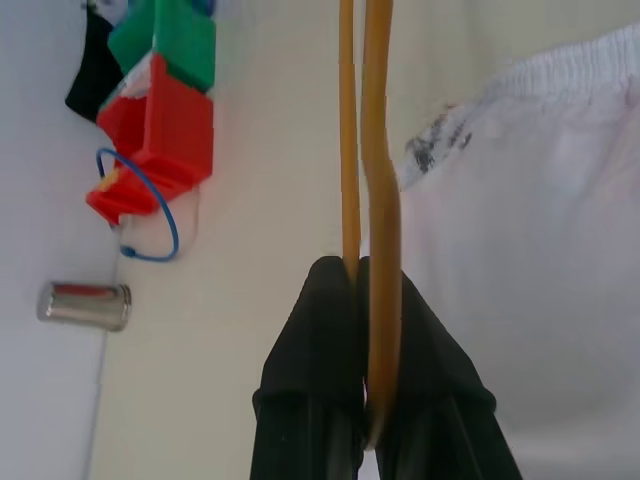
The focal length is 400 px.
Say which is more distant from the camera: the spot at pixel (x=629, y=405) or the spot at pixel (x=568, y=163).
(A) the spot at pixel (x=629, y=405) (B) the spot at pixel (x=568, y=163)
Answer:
(B)
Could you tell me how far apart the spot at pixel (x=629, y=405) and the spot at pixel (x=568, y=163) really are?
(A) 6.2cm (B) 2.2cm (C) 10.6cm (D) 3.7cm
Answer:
(C)
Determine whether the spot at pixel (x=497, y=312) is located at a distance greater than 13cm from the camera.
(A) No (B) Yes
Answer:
(B)
